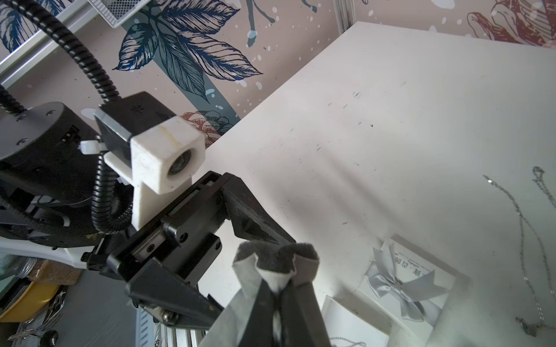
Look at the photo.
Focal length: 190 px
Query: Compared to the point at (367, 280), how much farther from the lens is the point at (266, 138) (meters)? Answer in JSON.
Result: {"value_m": 0.264}
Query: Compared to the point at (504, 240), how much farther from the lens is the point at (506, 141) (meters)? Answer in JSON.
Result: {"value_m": 0.047}
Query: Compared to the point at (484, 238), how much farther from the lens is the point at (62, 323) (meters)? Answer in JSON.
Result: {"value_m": 0.253}
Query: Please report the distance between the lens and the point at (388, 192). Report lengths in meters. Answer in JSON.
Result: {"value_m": 0.308}
